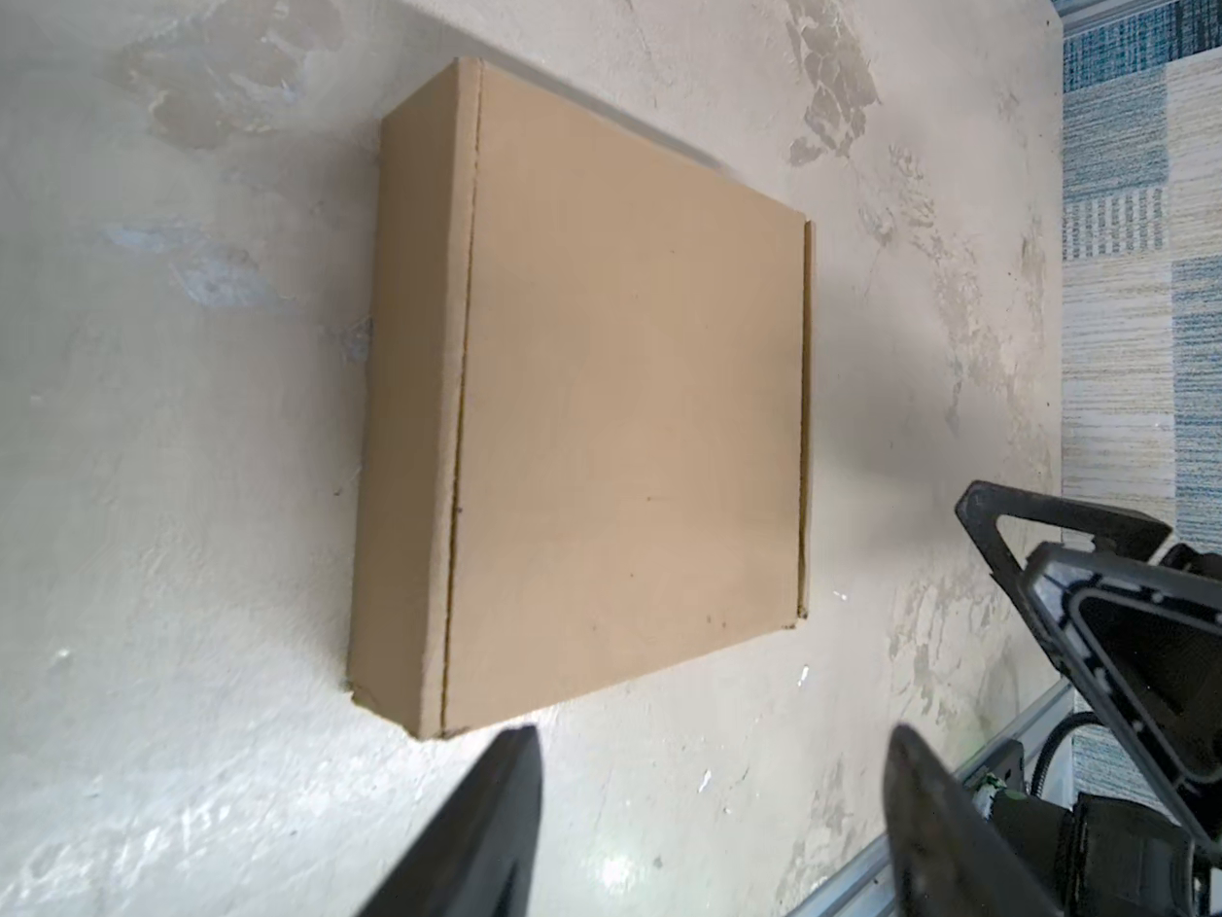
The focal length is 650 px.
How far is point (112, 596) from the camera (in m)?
0.147
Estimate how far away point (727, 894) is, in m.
0.299
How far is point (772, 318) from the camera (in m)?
0.246
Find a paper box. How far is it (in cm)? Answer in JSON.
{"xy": [619, 413], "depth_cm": 19.1}
